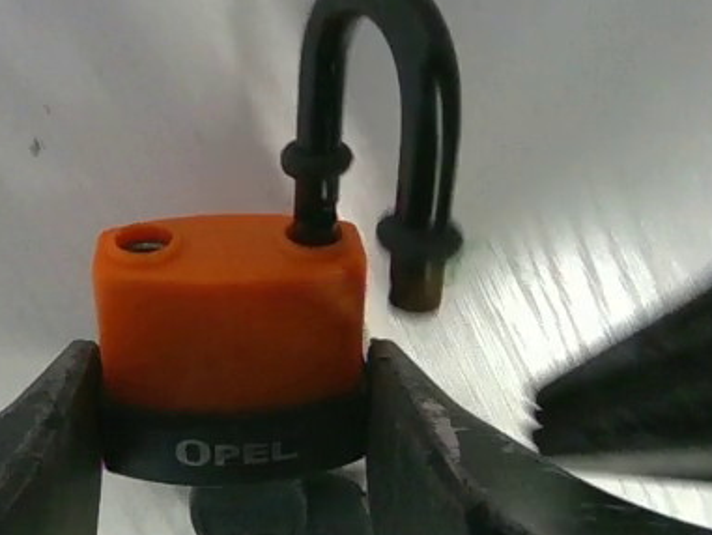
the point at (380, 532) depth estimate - 0.124m
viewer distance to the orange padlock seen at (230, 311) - 0.119m
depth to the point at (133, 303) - 0.118m
